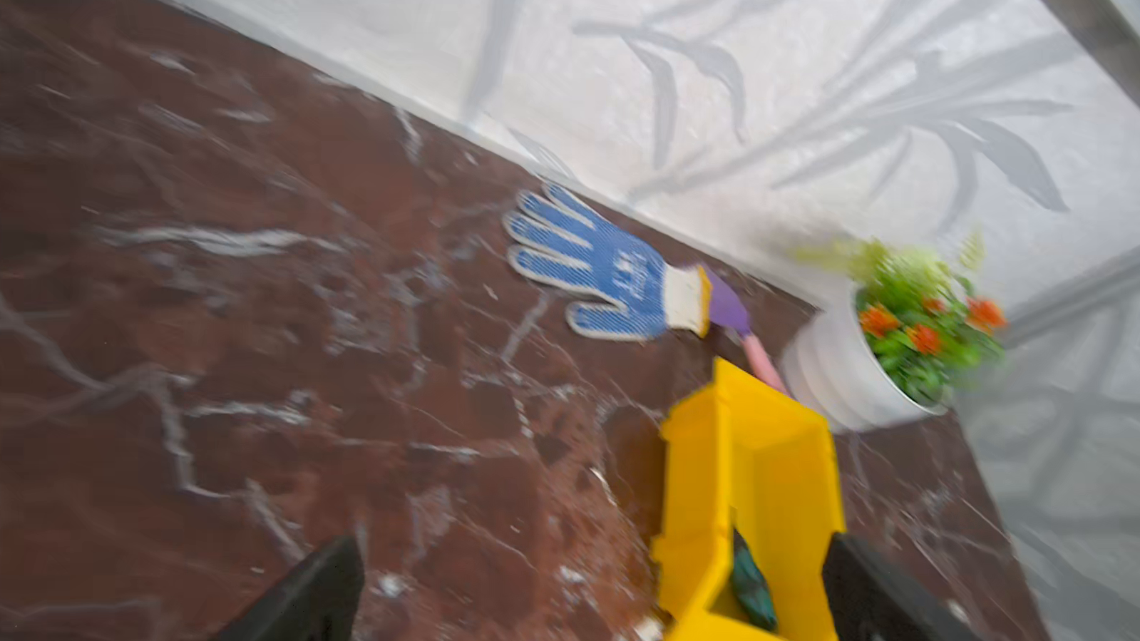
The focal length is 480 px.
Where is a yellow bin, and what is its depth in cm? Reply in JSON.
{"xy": [748, 445], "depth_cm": 42.9}
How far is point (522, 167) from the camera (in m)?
0.496
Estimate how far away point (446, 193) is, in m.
0.429
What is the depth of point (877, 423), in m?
0.457
